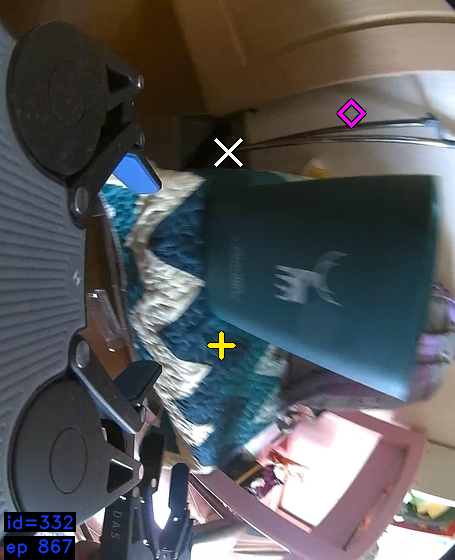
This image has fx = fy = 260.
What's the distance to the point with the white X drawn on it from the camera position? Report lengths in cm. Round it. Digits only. 72
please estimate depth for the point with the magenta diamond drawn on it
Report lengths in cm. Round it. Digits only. 51
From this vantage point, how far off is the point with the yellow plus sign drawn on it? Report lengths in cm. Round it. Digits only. 43
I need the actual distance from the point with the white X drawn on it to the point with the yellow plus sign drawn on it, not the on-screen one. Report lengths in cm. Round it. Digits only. 57
